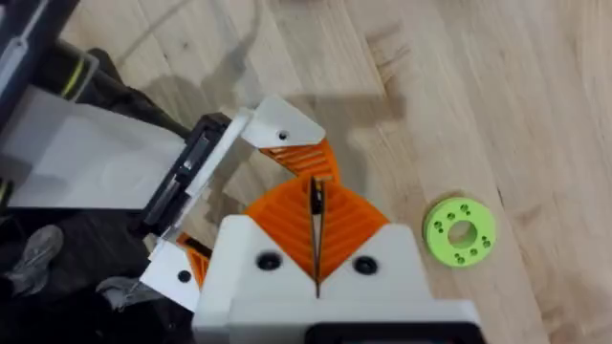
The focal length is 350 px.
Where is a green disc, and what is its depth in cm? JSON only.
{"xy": [460, 251], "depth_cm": 44.0}
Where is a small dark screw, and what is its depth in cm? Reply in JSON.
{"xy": [184, 276], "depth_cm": 27.4}
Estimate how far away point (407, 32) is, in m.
0.416
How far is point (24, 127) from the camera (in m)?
0.147
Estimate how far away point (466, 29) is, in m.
0.417
